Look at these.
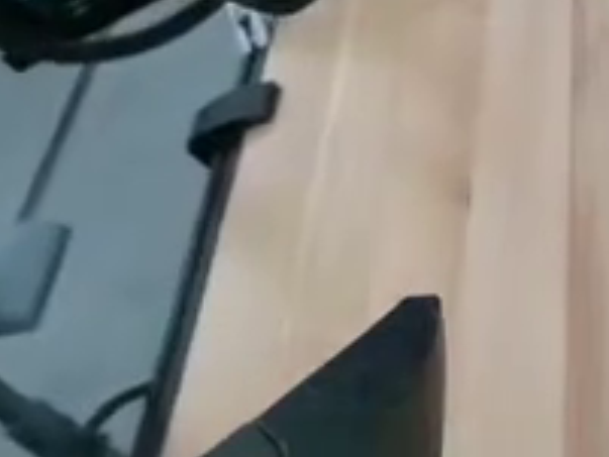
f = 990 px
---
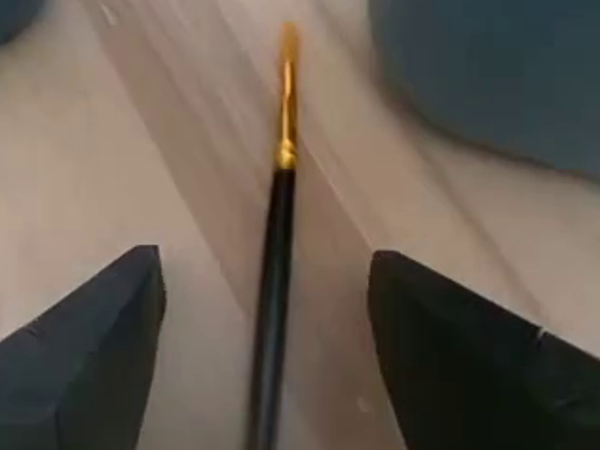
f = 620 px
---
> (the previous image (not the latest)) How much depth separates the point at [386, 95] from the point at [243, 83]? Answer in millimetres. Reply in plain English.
I'd say 96 mm.
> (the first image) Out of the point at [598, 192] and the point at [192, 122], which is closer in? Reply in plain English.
The point at [598, 192] is the nearer one.
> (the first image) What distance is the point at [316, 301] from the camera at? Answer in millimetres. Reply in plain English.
Depth: 424 mm.
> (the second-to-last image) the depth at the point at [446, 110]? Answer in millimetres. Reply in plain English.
It's about 438 mm away.
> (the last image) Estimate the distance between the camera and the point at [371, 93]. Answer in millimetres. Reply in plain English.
134 mm or so.
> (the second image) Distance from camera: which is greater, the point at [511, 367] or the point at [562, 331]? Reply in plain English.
The point at [562, 331] is the more distant one.
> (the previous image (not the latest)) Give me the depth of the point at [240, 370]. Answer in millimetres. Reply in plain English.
The camera is 432 mm from the point at [240, 370].
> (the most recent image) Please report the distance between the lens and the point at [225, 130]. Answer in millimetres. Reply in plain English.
The depth is 122 mm.
